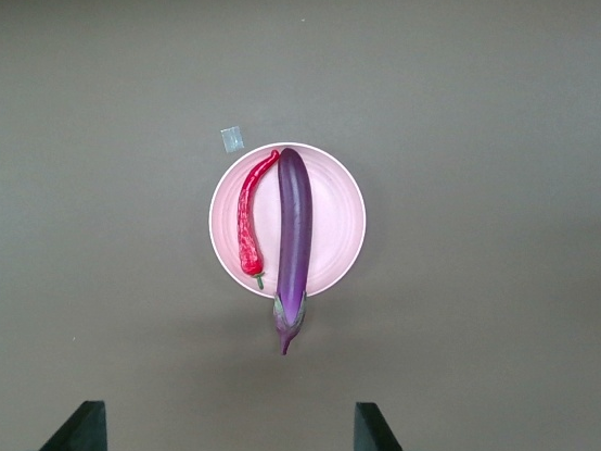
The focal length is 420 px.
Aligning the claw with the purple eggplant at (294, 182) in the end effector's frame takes 53 mm to the right and 117 mm up.
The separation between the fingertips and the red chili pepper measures 373 mm.
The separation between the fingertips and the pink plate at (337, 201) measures 414 mm.
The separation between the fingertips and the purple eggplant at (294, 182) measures 379 mm.
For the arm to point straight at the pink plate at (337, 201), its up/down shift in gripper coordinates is 94 mm up.
